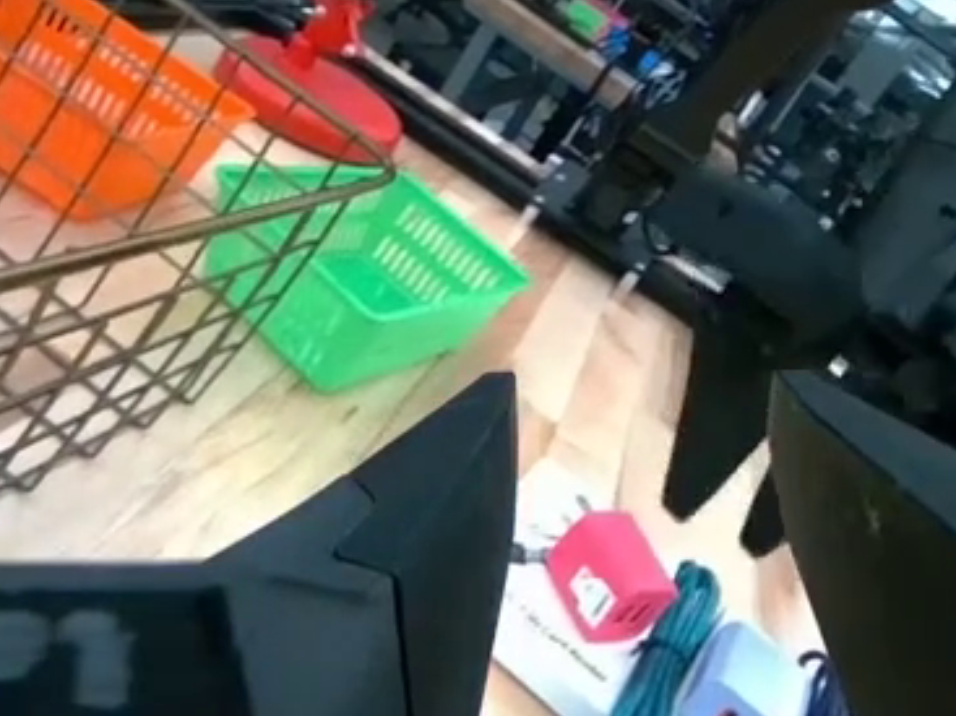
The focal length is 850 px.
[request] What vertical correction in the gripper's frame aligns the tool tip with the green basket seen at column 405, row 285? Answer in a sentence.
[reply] The gripper's vertical error to the green basket seen at column 405, row 285, expressed in its own frame, is 130 mm down.
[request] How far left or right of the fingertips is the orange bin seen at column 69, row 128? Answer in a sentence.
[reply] To line the gripper up with the orange bin seen at column 69, row 128, it needs to move 237 mm to the left.
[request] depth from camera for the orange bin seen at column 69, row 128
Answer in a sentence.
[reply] From where the picture was taken, the orange bin seen at column 69, row 128 is about 372 mm away.
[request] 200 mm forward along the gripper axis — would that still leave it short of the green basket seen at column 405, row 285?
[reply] yes
